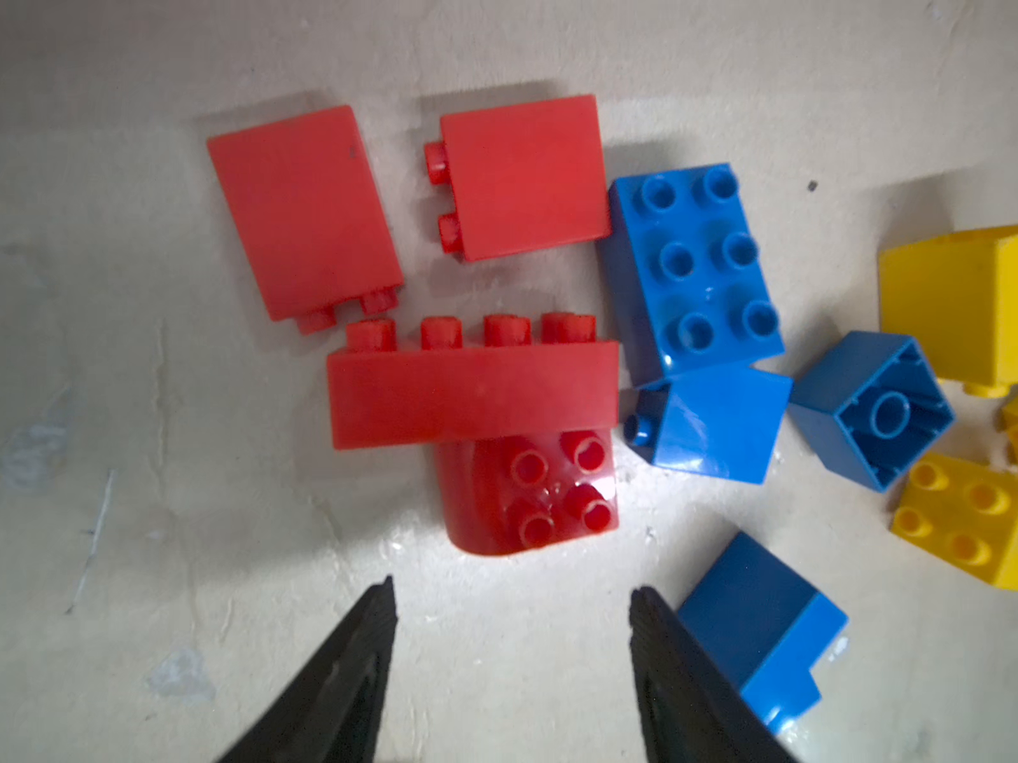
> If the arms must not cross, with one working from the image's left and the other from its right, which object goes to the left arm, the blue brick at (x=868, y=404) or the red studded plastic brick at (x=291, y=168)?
the red studded plastic brick
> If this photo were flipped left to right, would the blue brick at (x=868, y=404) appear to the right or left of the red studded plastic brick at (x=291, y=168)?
left
